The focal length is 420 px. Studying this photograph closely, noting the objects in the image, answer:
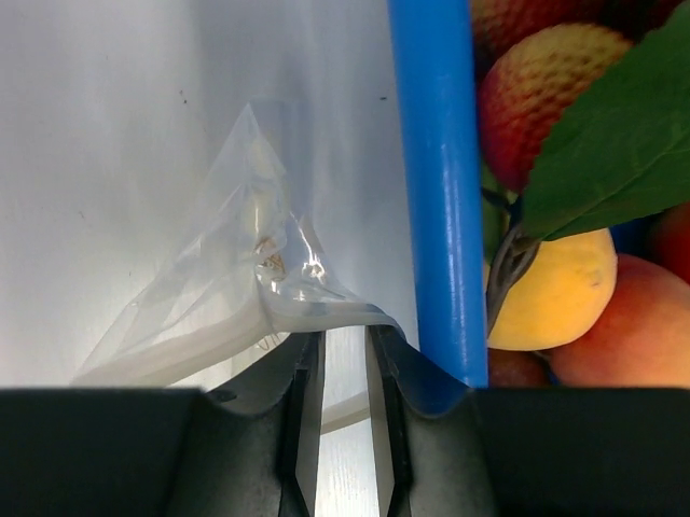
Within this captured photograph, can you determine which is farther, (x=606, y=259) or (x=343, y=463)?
(x=343, y=463)

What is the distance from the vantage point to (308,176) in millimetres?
219

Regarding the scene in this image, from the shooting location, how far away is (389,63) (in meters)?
0.21

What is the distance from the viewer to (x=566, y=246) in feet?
0.50

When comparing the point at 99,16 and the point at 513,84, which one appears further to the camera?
the point at 99,16

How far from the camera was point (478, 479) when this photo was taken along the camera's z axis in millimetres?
32

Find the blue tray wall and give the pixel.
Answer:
(437,162)

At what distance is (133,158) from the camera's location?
20.6cm

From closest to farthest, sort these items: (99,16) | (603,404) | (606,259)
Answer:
(603,404) → (606,259) → (99,16)

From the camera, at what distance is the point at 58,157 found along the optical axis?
202mm

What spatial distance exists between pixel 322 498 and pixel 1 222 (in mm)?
242

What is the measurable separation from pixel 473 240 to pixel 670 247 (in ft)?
0.46

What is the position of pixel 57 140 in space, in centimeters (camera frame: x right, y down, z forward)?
(-14.0, -5.9, 20.0)

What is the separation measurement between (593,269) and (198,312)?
0.18 m

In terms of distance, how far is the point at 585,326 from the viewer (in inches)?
6.54

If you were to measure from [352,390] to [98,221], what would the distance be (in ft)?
0.55

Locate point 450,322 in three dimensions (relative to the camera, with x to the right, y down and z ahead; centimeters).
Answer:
(2.7, 1.6, 11.2)

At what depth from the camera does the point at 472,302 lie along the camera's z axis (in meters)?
0.11
